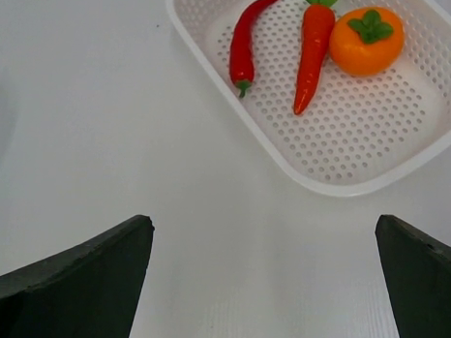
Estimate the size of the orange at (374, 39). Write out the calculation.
True size ≈ 8.3 cm
Edge pixels: (329, 46), (403, 36)
Size in the image = √((403 − 329)² + (46 − 36)²) = 75 px
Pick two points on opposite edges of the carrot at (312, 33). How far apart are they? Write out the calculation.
True size ≈ 3.4 cm
Edge pixels: (301, 33), (329, 35)
Size in the image = √((329 − 301)² + (35 − 33)²) = 28 px
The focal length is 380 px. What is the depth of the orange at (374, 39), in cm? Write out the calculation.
Depth = focal length × true size / size in the image = 380 × 8.3 / 75 = 42.1 cm
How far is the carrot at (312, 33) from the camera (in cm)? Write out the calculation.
Depth = focal length × true size / size in the image = 380 × 3.4 / 28 = 46.1 cm
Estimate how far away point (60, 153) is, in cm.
46.8
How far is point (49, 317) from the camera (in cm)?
8.0
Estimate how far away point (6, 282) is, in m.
0.08
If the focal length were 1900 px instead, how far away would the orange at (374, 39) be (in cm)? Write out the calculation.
Depth = focal length × true size / size in the image = 1900 × 8.3 / 75 = 210.3 cm
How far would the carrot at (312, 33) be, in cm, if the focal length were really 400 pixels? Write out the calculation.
Depth = focal length × true size / size in the image = 400 × 3.4 / 28 = 48.6 cm
